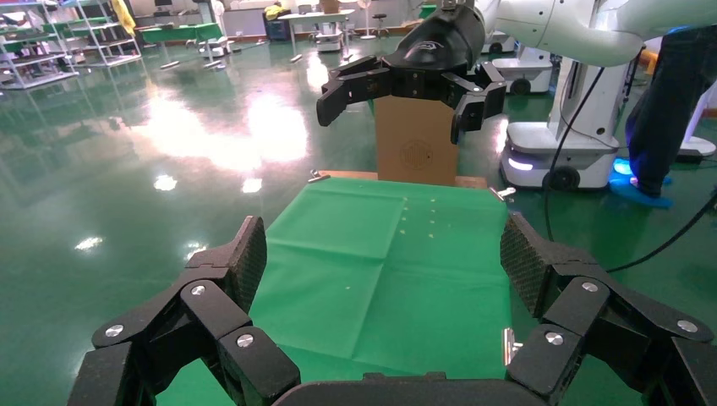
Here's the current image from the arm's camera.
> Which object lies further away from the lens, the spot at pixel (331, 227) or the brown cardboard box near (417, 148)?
the brown cardboard box near (417, 148)
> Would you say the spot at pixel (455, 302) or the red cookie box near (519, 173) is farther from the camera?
not in the image
